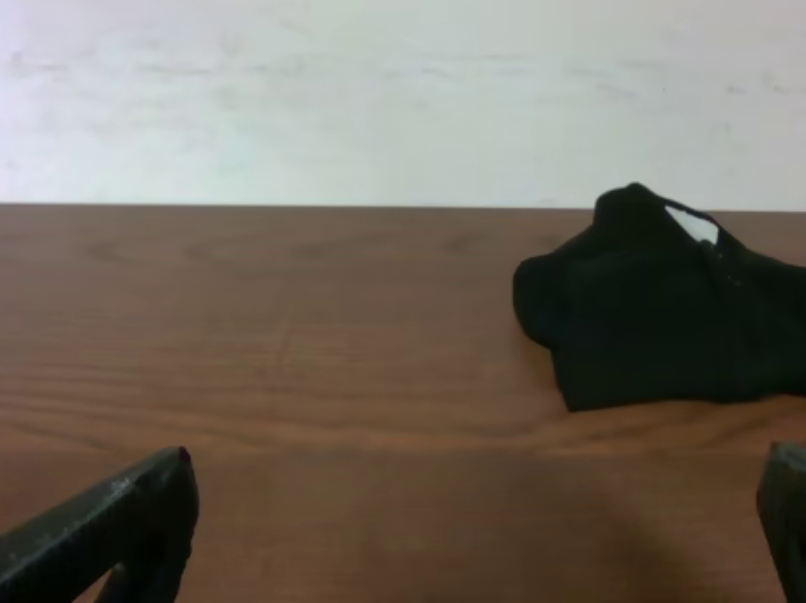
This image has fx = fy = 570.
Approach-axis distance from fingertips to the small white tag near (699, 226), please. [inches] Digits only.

14.3

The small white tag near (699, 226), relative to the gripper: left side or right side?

right

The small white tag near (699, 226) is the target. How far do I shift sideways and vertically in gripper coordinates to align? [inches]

right 7.0, then down 3.0

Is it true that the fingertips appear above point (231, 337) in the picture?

no

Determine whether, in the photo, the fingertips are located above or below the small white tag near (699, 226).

below

